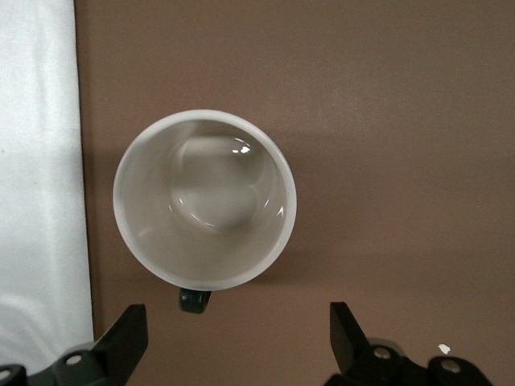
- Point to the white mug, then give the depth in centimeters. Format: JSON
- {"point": [204, 199], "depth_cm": 25}
